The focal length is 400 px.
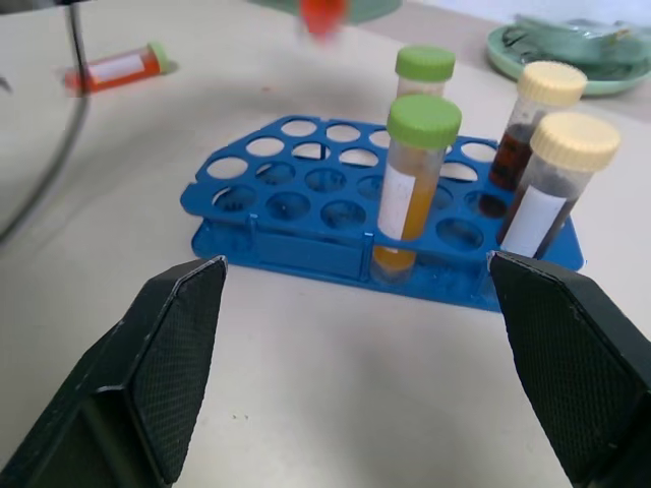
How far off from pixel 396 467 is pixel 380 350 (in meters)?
0.06

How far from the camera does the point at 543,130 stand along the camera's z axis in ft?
0.59

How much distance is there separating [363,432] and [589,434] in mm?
146

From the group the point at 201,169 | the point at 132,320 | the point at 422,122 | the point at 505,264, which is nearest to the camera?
the point at 132,320

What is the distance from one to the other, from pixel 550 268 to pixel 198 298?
0.233 feet

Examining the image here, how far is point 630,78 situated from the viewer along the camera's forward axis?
18.04 inches

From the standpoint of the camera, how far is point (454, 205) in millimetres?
250

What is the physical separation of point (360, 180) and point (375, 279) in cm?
6.7

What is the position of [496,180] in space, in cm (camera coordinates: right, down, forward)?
(11.6, -4.2, 26.7)

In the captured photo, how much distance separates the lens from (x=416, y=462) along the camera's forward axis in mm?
185

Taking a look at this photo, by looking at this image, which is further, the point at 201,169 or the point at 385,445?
the point at 201,169

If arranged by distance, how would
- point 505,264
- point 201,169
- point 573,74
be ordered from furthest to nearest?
point 201,169
point 573,74
point 505,264

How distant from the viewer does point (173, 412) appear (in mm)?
67

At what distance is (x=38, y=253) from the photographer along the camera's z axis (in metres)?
0.27

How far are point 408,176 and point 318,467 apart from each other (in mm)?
143

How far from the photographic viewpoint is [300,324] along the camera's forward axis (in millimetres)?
240

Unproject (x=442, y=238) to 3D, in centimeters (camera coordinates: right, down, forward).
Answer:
(7.2, -0.3, 23.8)

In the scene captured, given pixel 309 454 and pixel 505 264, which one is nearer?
pixel 505 264

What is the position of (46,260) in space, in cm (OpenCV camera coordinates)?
(-18.7, 1.2, 26.9)

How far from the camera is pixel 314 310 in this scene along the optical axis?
0.814ft

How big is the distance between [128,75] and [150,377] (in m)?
0.48

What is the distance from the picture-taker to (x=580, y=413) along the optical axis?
6.6 centimetres

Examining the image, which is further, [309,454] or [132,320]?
[309,454]
